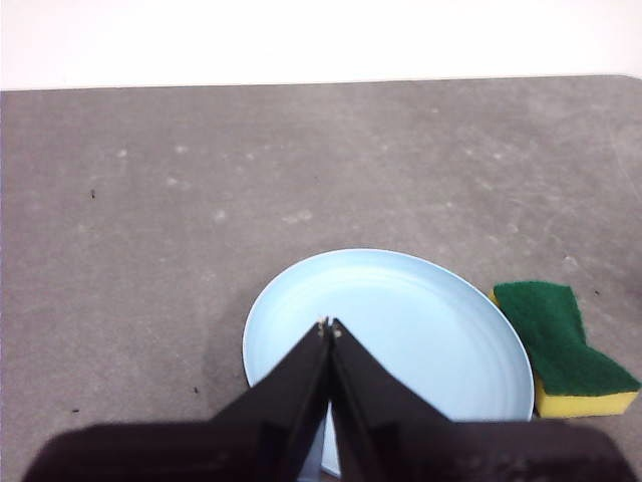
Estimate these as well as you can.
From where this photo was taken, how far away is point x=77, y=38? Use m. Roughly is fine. Around 0.62 metres.
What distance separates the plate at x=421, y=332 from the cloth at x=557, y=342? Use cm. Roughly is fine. Roughly 10 centimetres in a straight line.
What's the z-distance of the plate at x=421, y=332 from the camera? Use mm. Around 361 millimetres.
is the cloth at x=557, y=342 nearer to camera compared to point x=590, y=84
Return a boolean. True
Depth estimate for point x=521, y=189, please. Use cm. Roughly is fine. Somewhere near 57 centimetres.
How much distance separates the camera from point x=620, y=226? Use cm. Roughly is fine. Point x=620, y=226 sits about 53 centimetres away.
